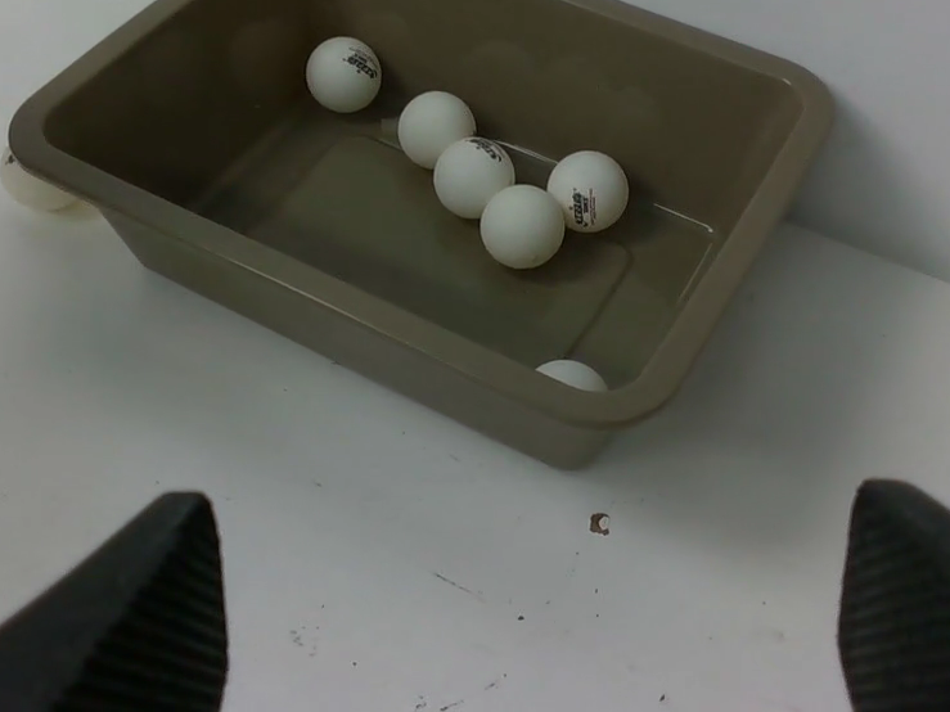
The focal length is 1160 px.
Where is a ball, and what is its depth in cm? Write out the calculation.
Position in the image: (345, 67)
Edges: (343, 37), (343, 112)
Apparent size = 112 - 37 = 75 px
Real size ≈ 3.9 cm
Distance from the camera = focal length × real size / apparent size = 1160 × 3.9 / 75 = 60.3 cm
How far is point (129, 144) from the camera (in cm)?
54.8
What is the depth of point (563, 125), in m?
0.61
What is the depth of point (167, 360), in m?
0.53
